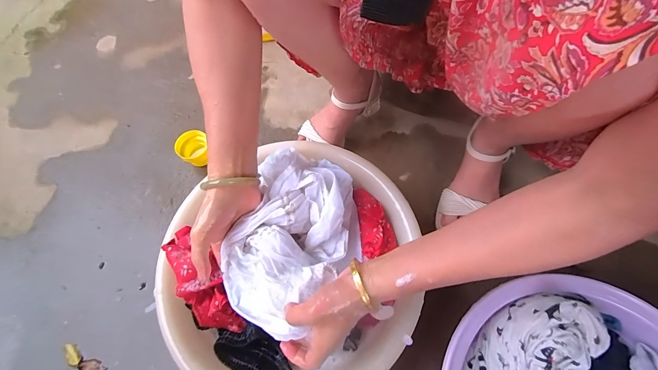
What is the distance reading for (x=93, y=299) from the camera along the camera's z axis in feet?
1.598

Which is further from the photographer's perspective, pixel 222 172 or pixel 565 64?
pixel 222 172

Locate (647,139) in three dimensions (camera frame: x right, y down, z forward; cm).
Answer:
(17.5, -2.5, 16.6)

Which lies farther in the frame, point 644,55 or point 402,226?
point 402,226

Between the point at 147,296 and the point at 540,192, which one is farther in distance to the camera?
the point at 147,296

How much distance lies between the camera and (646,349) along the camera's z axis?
358 mm

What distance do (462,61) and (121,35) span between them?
869mm

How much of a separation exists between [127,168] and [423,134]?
58.6 cm

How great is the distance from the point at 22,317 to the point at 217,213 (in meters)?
0.427

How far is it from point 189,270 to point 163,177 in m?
0.285

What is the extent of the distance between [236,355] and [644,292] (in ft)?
2.074

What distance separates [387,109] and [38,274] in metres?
0.689

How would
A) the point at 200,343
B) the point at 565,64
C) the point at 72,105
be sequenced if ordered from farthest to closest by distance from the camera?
the point at 72,105 > the point at 200,343 > the point at 565,64

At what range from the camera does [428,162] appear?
568mm

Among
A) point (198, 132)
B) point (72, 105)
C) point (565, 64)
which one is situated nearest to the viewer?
point (565, 64)

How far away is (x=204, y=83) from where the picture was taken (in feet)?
1.033

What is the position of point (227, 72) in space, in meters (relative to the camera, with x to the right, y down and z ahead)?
(-0.105, -0.116, 0.314)

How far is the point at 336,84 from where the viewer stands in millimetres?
457

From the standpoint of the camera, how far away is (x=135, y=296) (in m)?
0.488

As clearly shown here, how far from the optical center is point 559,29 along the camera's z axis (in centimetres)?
13.7

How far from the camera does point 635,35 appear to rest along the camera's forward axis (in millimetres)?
115

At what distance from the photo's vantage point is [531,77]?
0.559 ft

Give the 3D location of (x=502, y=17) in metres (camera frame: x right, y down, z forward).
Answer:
(0.104, -0.100, 0.180)
